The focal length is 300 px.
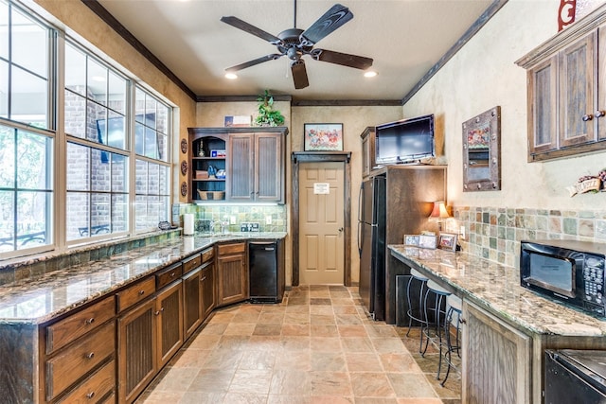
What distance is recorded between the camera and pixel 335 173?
4.98 m

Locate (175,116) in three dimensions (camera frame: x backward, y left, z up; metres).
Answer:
(-4.12, 1.72, 1.15)

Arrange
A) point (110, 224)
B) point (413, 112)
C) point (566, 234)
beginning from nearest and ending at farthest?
point (566, 234), point (110, 224), point (413, 112)

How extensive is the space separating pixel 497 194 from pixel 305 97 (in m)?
3.16

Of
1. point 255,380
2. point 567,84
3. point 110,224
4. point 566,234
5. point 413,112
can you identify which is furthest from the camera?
point 413,112

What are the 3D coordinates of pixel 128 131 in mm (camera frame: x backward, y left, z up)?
(-3146, 1806, 725)

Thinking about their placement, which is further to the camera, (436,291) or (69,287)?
(436,291)

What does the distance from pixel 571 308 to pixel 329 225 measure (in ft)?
12.1

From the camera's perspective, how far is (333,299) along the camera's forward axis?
431 centimetres

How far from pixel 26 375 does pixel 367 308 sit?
3.24 metres

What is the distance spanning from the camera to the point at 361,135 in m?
4.81

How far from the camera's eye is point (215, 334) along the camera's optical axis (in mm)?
3184

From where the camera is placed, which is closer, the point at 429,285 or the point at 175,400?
the point at 175,400

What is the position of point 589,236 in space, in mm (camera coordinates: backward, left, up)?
(-1694, -1595, -190)

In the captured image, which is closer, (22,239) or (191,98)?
(22,239)

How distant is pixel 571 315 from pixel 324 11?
266cm

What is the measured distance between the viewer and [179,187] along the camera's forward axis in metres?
4.12

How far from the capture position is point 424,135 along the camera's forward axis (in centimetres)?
348

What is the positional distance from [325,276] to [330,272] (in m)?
0.12

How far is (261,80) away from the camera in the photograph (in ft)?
13.2

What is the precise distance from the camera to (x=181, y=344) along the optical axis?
2.79 m

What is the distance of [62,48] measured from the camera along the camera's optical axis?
2260 millimetres

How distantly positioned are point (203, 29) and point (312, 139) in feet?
7.91
